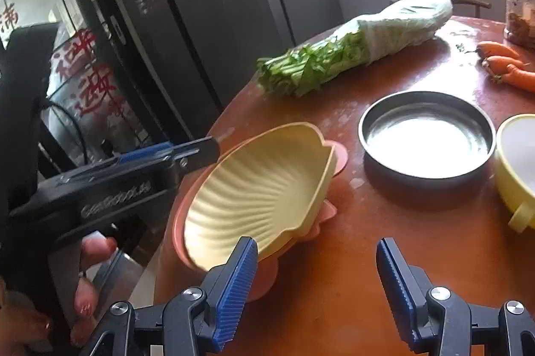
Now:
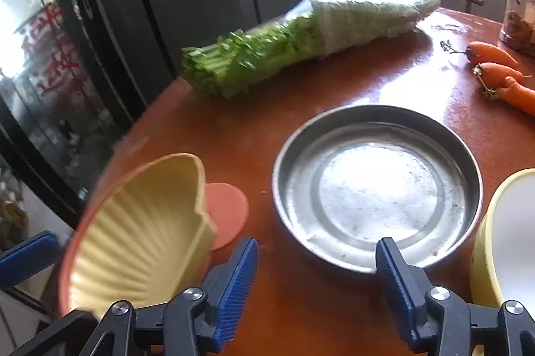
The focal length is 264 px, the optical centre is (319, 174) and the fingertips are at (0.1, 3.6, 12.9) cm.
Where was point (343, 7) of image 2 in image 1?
[381, 24]
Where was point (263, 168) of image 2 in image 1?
[345, 137]
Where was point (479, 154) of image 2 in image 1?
[492, 119]
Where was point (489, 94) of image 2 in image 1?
[496, 79]
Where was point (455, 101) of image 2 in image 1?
[472, 87]
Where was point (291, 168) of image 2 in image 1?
[366, 134]
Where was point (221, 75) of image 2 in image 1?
[297, 77]
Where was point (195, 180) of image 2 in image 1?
[314, 135]
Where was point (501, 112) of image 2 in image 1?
[507, 91]
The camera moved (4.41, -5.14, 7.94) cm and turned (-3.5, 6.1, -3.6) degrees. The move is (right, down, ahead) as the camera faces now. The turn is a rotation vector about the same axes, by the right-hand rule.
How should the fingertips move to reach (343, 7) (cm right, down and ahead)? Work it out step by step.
Match in image 1: (381, 24)
Lens distortion: too large to triangulate
Depth by eye ≈ 25.5 cm
Right of the camera ≈ 2.7 cm
Down from the camera ≈ -18.9 cm
From the fingertips = (right, down, depth) − fingertips = (2.7, -18.9, 25.5) − (0.1, 3.6, 12.9) = (2.6, -22.5, 12.6) cm
Between the fingers? no
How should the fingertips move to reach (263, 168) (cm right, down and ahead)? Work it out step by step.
Match in image 1: (345, 137)
Lens distortion: small
With the camera's turn undone = (345, 137) rotated by (3.5, -6.1, 3.6) degrees = (320, 121)
Disparity in x = 320 − 263 = 57 px
Pixels from centre = 320 − 319 = 1 px
Depth = (focal length × move right − pixels from centre × move ahead) ÷ disparity = (264 × 4.41 − 1 × 7.94) ÷ 57 = (1164.24 − 7.94) ÷ 57 = 1156.3 ÷ 57 = 20.3 cm
Right of the camera = (x − centre x) × depth ÷ focal length = (263 − 319) × 20.3 ÷ 264 = -4.3 cm
Down from the camera = (y − centre y) × depth ÷ focal length = (168 − 174) × 20.3 ÷ 264 = -0.5 cm
From the fingertips = (right, down, depth) − fingertips = (-4.3, -0.5, 20.3) − (0.1, 3.6, 12.9) = (-4.4, -4.1, 7.4) cm
Between the fingers? no
